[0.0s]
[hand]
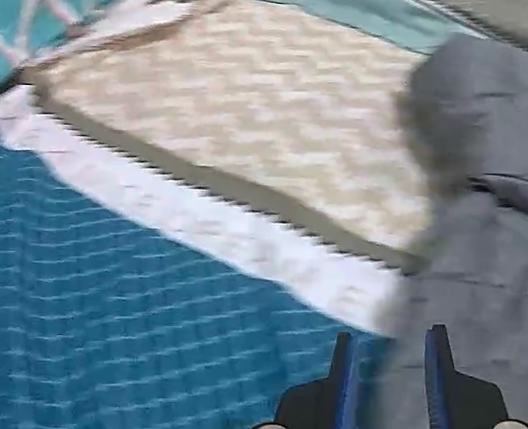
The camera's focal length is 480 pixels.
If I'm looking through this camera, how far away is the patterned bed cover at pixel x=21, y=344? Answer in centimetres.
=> Roughly 21.0 cm
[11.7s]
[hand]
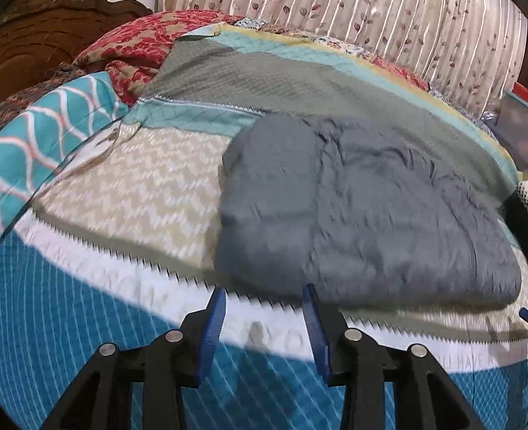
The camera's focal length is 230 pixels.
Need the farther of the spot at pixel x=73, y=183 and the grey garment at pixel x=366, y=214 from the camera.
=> The spot at pixel x=73, y=183
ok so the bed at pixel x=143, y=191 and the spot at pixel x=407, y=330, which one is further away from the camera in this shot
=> The bed at pixel x=143, y=191
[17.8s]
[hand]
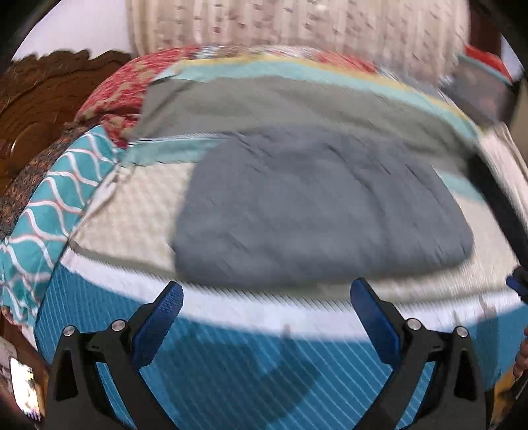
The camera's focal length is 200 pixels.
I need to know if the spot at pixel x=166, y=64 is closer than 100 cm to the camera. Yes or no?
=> Yes
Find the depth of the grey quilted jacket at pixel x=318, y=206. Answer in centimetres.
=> Roughly 23.4 cm
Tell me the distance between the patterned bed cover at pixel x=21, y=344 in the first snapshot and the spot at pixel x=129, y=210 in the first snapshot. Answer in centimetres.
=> Roughly 10.5 cm
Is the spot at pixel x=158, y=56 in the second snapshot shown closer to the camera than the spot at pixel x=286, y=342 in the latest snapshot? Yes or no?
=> No
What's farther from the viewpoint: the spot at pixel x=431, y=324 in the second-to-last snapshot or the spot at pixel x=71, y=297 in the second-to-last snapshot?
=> The spot at pixel x=431, y=324 in the second-to-last snapshot
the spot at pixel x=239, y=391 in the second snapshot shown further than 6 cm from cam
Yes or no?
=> Yes
